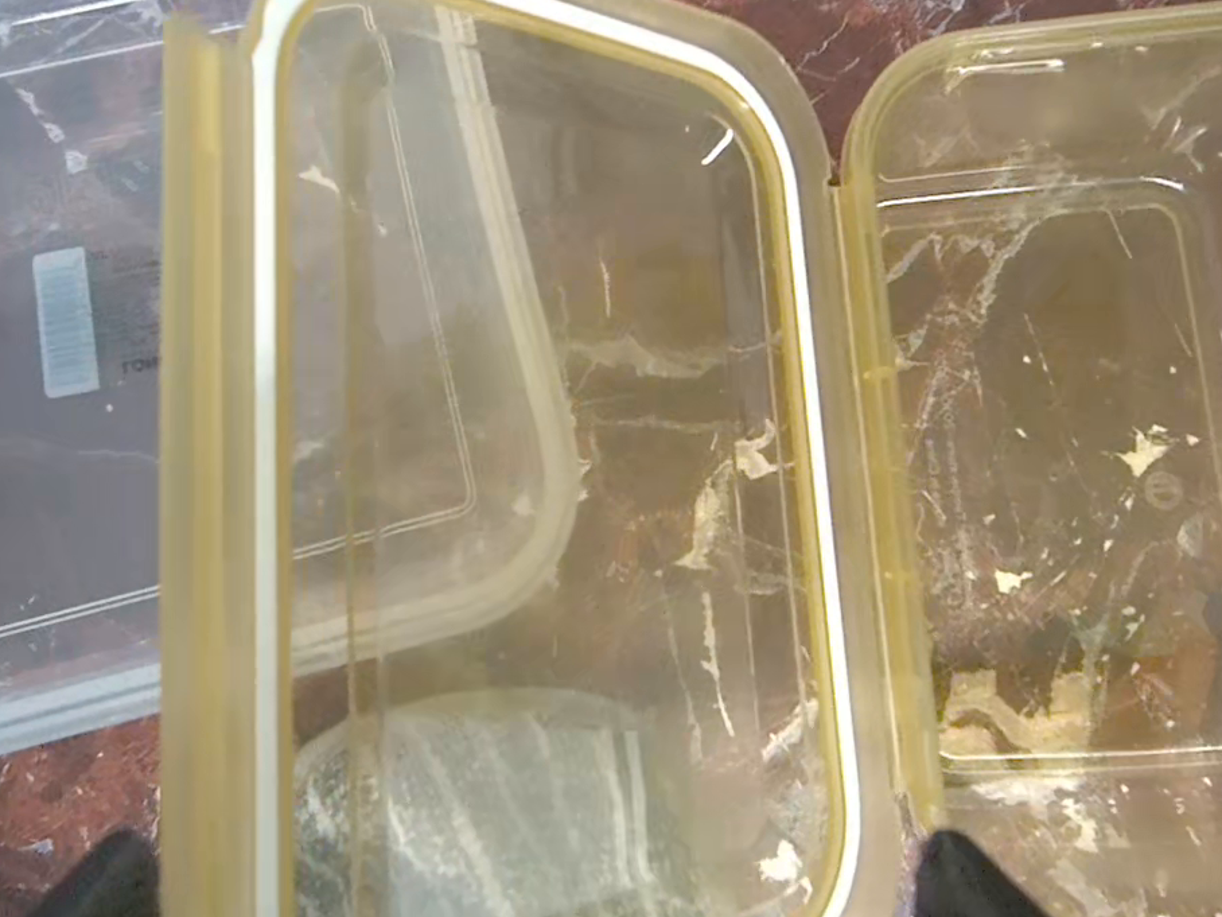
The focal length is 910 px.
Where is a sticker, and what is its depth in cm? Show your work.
Location: (70, 362)
Endpoints: (58, 249), (73, 395)
Size in the image = √((73 - 58)² + (395 - 249)²) = 147 px
Real size ≈ 3.6 cm
Depth = focal length · real size / size in the image = 910 · 3.6 / 147 = 22.3 cm
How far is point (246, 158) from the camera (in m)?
0.119
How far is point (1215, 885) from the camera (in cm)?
22.3
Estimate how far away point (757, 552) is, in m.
0.230
